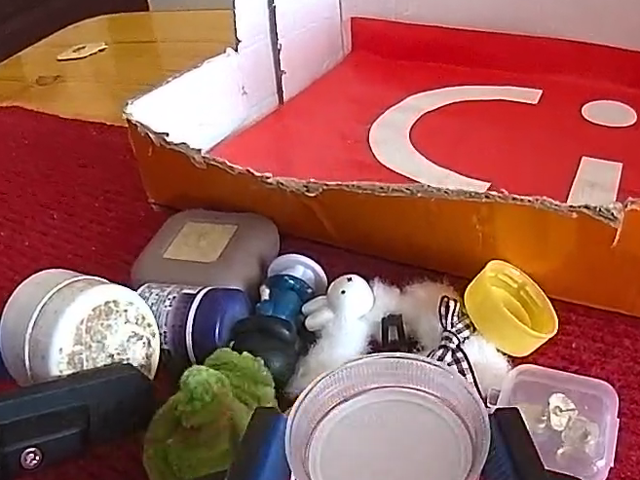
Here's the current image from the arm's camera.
If the robot kept only the right half of the image, would the yellow cap at (508,307) still be visible? Yes
Would the centre of the photo get closer to the yellow cap at (508,307) if the yellow cap at (508,307) were nudged slightly rightward? No
